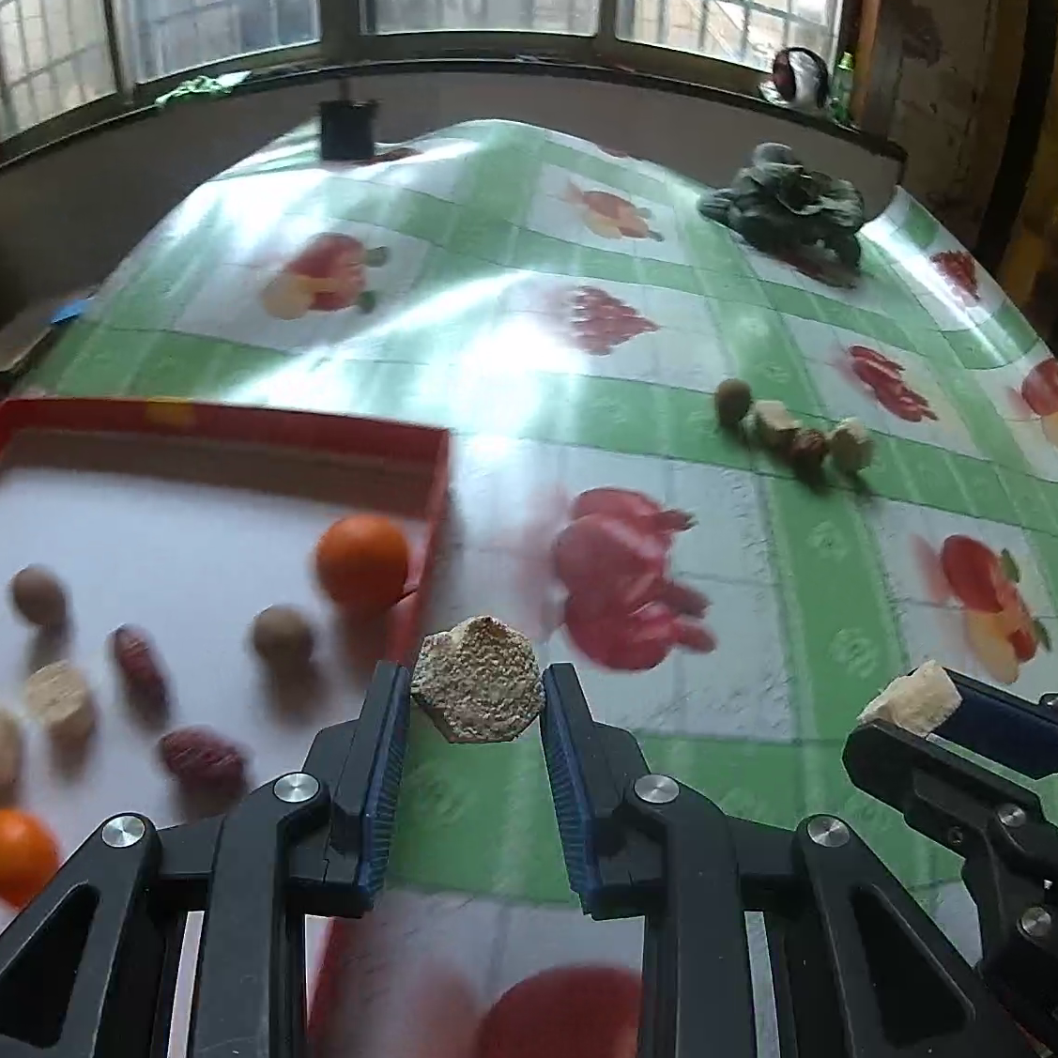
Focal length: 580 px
### right or left: where does the orange at pixel (361,556) have to go to get to the brown round fruit at pixel (38,594)?
Left

### Can you tell me if the orange at pixel (361,556) is narrow enough for a gripper that opens to 0.57 inches? Yes or no?
No

